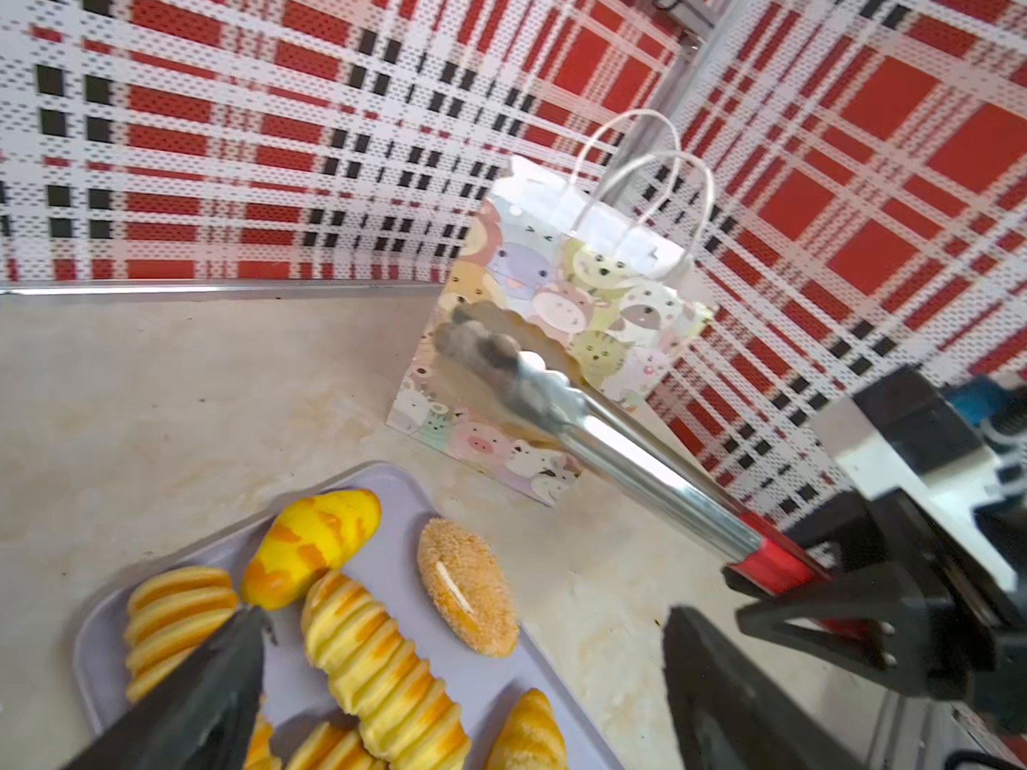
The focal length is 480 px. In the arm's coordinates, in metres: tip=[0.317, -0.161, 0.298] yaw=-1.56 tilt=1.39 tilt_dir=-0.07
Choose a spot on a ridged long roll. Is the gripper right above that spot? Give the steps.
Ridged long roll: at (386, 688)
Where the gripper would land: below the image
Offset right in the image: about 0.051 m
Offset up in the image: about 0.076 m
Image right, in the arm's axes = (cos(yaw), sin(yaw)) = (cos(-1.56), sin(-1.56)) = (0.011, -1.000)
Image up, in the arm's axes = (-sin(yaw), cos(yaw)) = (1.000, 0.011)
Move = offset right * image right + offset up * image up = 0.051 * (0.011, -1.000) + 0.076 * (1.000, 0.011) = (0.077, -0.050) m
New position = tip + move = (0.317, -0.161) + (0.077, -0.050) = (0.394, -0.211) m
Length of the move = sqrt(0.077^2 + (-0.050)^2) = 0.092 m
Lined up (within 0.02 m)? 0.092 >= 0.02, so no
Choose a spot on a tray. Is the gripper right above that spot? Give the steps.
Tray: at (484, 682)
Where the gripper would land: below the image
Offset right in the image: about 0.146 m
Offset up in the image: about 0.111 m
Image right, in the arm's axes = (cos(yaw), sin(yaw)) = (cos(-1.56), sin(-1.56)) = (0.011, -1.000)
Image up, in the arm's axes = (-sin(yaw), cos(yaw)) = (1.000, 0.011)
Move = offset right * image right + offset up * image up = 0.146 * (0.011, -1.000) + 0.111 * (1.000, 0.011) = (0.113, -0.145) m
New position = tip + move = (0.317, -0.161) + (0.113, -0.145) = (0.430, -0.306) m
Length of the move = sqrt(0.113^2 + (-0.145)^2) = 0.184 m
Lined up (within 0.02 m)? 0.184 >= 0.02, so no
